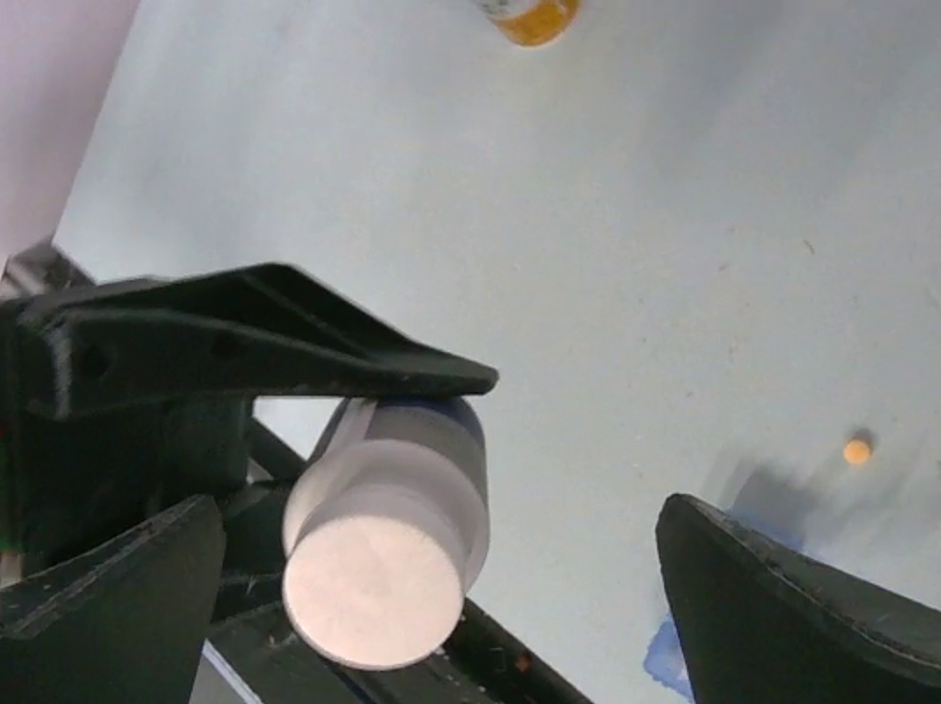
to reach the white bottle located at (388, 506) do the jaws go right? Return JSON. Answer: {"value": false}
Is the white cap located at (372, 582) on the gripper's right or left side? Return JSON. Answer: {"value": "left"}
